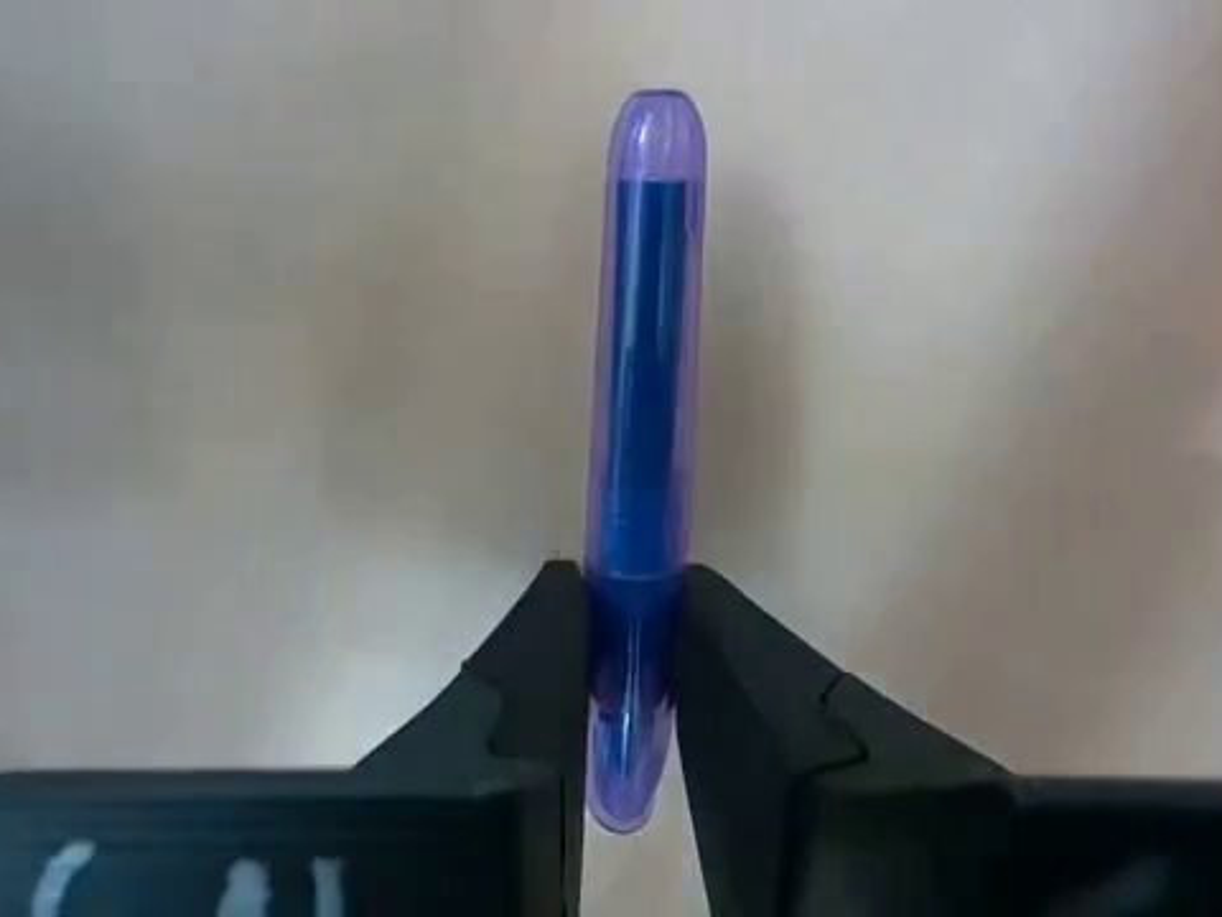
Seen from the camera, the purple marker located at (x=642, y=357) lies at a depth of 8.4cm.
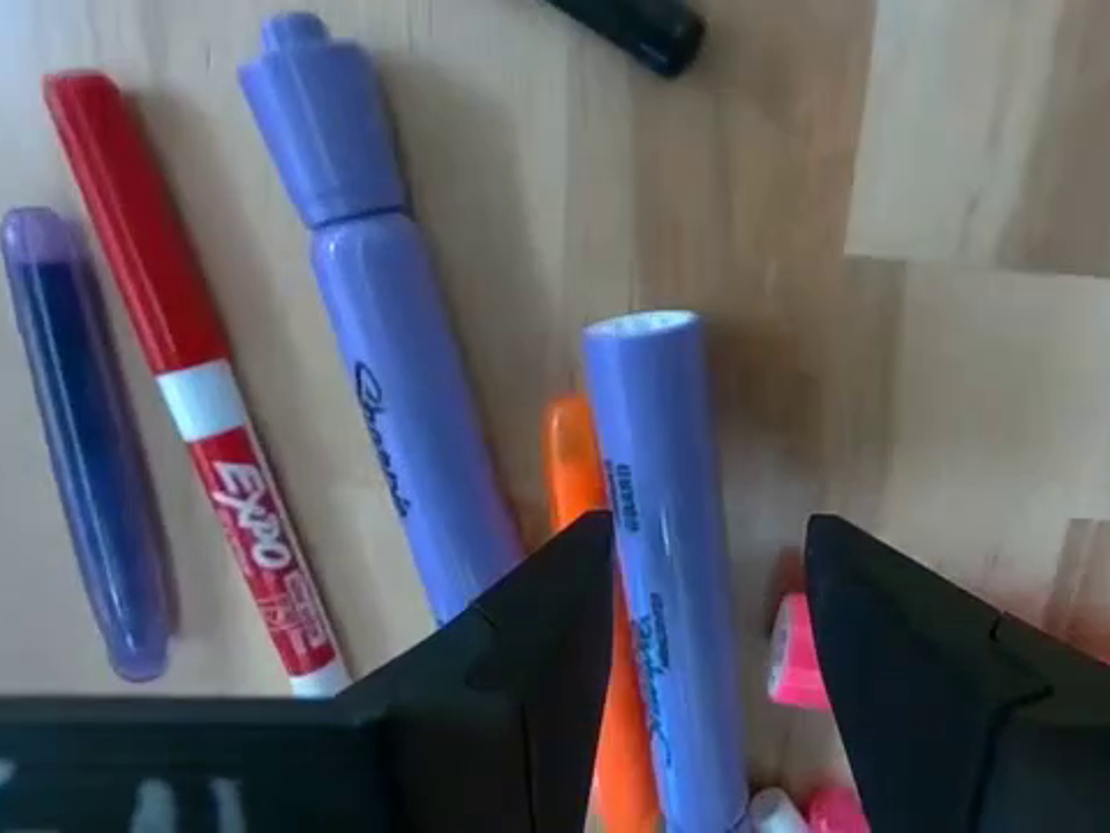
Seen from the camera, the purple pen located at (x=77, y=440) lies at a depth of 13.0cm.
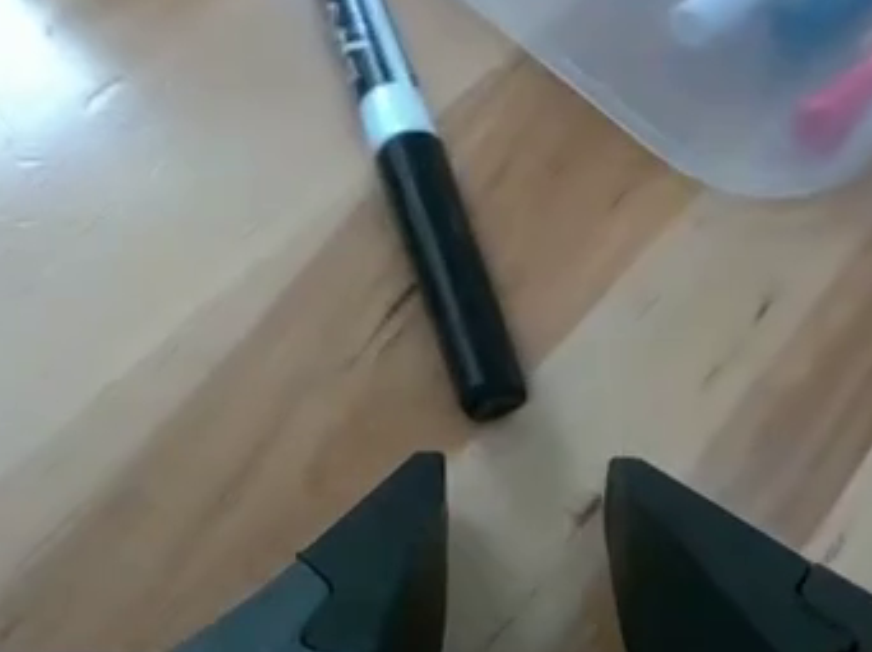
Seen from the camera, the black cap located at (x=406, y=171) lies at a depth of 13.4cm.
